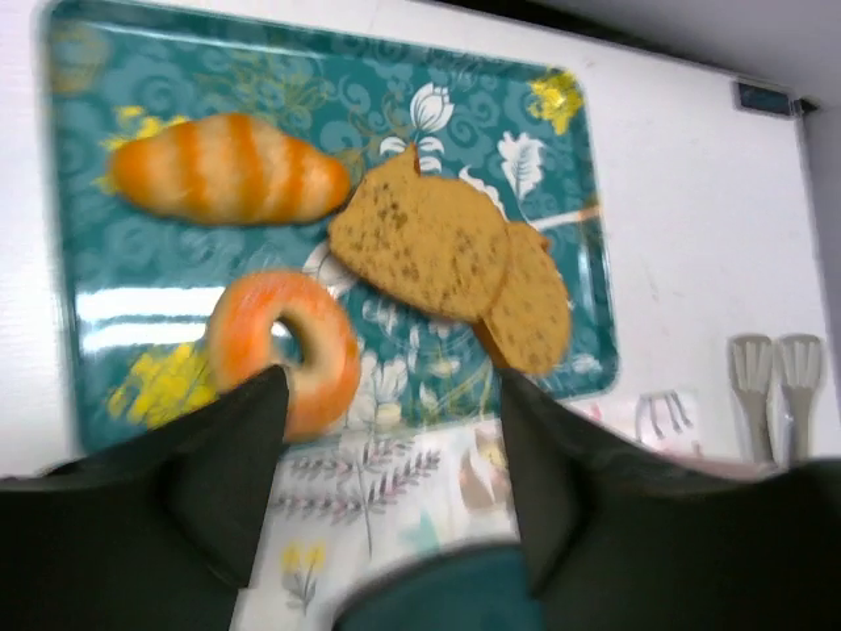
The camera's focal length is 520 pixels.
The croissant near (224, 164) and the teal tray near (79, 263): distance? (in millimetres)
Roughly 94 mm in a straight line.
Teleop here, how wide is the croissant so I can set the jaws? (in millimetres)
Best guess: 61 mm.
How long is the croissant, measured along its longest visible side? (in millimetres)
Looks like 129 mm.
